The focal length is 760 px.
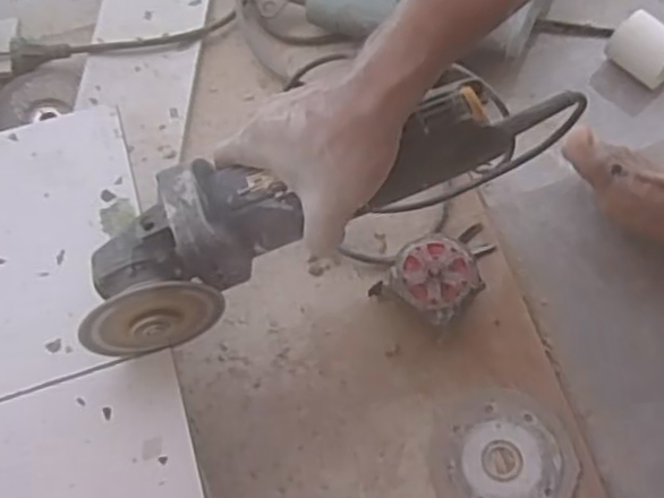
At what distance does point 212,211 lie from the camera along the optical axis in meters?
0.450

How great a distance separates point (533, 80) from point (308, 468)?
1.318 feet

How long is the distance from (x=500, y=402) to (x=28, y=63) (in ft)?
1.667

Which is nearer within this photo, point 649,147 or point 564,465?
point 564,465

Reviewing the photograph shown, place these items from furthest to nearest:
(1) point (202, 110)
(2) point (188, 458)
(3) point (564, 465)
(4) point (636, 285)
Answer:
(1) point (202, 110) → (4) point (636, 285) → (3) point (564, 465) → (2) point (188, 458)

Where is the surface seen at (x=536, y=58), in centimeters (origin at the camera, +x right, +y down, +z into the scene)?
(19.1, -17.8, 71.4)

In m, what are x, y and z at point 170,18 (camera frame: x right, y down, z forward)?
(-0.152, -0.217, 0.716)

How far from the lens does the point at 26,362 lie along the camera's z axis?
1.614 feet

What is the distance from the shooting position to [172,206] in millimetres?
449

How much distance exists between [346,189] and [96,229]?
0.200 m

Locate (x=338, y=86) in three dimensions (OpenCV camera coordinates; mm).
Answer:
(3, -90, 421)

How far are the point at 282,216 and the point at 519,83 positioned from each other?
0.350m

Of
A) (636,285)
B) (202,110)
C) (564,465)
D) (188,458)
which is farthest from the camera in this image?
(202,110)

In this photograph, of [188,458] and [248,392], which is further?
[248,392]

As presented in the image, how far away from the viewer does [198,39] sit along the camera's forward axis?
0.706 m

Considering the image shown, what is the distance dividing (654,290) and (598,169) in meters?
0.113

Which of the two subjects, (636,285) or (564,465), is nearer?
(564,465)

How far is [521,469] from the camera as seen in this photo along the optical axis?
0.555 m

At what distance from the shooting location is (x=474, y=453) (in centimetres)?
56.0

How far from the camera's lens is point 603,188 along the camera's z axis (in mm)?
590

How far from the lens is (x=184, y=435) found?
1.548 ft

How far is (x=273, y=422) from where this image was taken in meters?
0.573

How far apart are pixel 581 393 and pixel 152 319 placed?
334 millimetres
